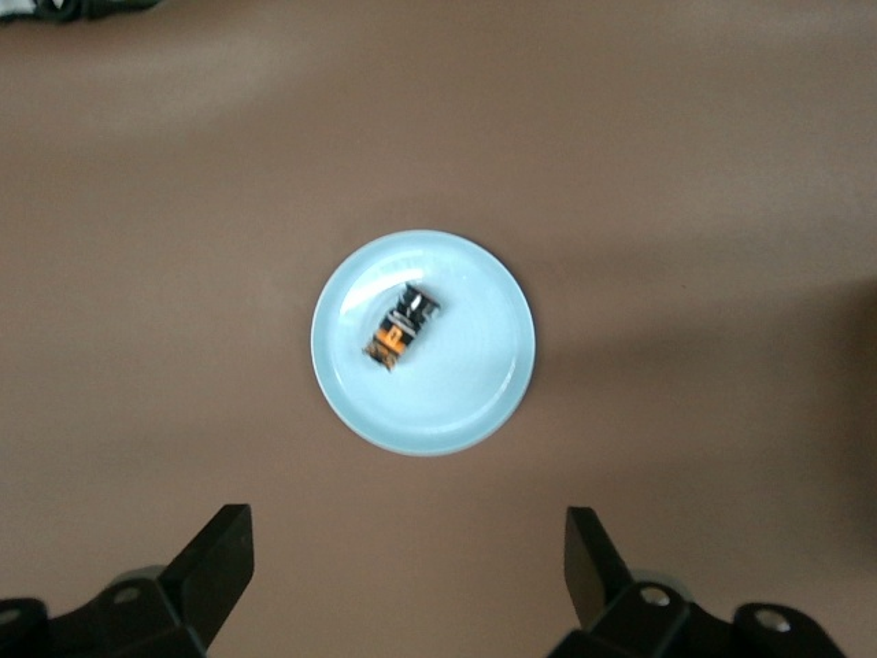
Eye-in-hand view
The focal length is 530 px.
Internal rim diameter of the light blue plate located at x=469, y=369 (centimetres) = 17.5
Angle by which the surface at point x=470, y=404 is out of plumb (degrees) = 80
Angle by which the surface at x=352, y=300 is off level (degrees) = 14
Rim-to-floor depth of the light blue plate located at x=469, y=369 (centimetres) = 1.3
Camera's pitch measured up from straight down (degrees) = 7
